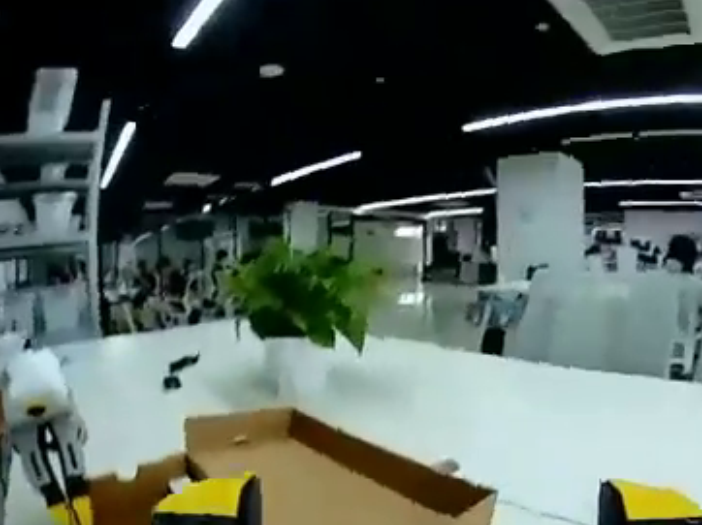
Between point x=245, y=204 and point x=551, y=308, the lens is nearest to point x=551, y=308.
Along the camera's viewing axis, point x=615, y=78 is 8.6 feet out.
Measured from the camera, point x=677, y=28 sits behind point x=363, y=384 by 2.1 feet.
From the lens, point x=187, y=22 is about 7.3 feet away.
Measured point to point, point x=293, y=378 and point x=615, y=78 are 11.2 feet apart.
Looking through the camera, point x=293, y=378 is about 2.8 feet away.
